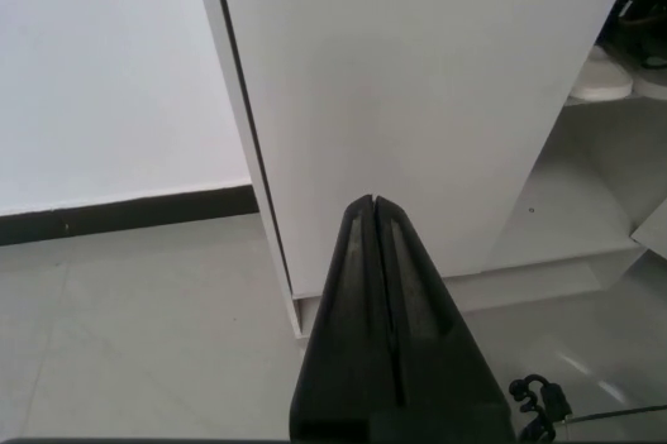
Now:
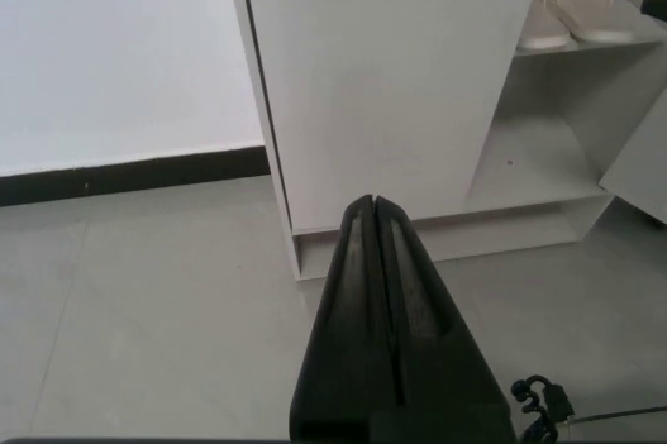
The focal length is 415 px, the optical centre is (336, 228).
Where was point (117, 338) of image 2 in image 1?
[96, 405]
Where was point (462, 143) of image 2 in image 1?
[486, 209]
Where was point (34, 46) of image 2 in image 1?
[0, 84]
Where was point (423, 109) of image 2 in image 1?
[444, 177]
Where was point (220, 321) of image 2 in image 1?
[211, 386]
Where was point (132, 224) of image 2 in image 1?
[116, 270]
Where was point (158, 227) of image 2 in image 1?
[145, 273]
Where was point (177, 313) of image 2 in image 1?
[164, 375]
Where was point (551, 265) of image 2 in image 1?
[574, 319]
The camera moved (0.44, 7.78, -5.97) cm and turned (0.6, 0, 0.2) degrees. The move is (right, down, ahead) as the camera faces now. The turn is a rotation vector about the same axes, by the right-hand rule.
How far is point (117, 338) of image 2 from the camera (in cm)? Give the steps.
In image 1: (96, 405)
Lens distortion: small
With the camera's turn undone = (96, 405) rotated by (-0.6, 0, -0.2) degrees = (96, 411)
Disparity in y = 411 - 338 = 73 px
Pixels from centre = 411 - 228 = 183 px
Depth = (focal length * move down - pixels from centre * move ahead) / disparity = (415 * 7.78 - 183 * (-5.97)) / 73 = (3228.7 - (-1092.51)) / 73 = 4321.21 / 73 = 59.2 cm
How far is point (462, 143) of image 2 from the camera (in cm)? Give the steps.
In image 1: (486, 209)
Lens distortion: small
With the camera's turn undone = (486, 209) rotated by (-0.6, 0, -0.2) degrees = (486, 213)
Disparity in y = 213 - 143 = 70 px
Pixels from centre = 213 - 228 = -15 px
Depth = (focal length * move down - pixels from centre * move ahead) / disparity = (415 * 7.78 - (-15) * (-5.97)) / 70 = (3228.7 - 89.55) / 70 = 3139.15 / 70 = 44.8 cm
